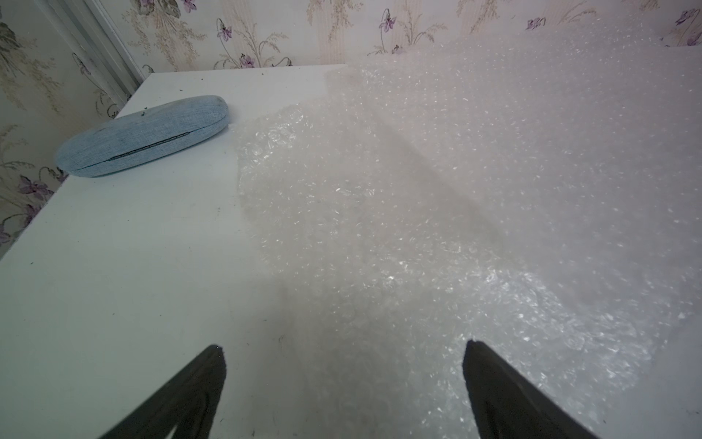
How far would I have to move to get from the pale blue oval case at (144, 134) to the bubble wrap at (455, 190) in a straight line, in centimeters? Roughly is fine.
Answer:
~31 centimeters
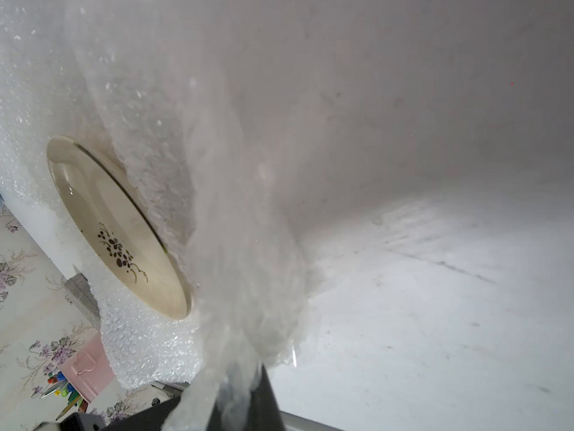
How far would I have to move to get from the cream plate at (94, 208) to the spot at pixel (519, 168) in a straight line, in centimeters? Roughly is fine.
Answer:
~26 centimeters
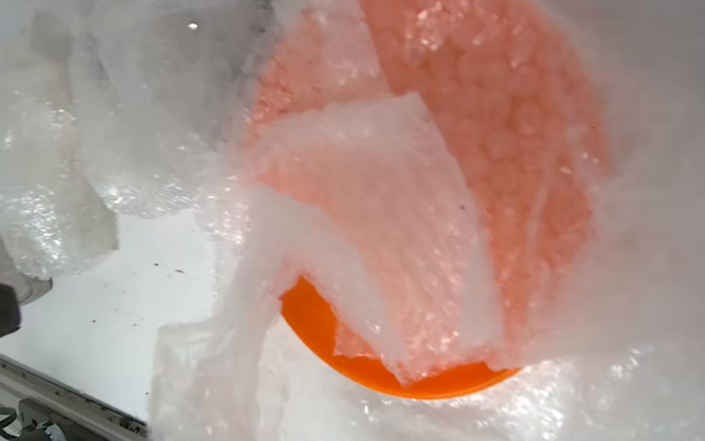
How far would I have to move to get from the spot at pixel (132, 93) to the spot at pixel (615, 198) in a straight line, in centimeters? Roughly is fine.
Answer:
~21 centimeters
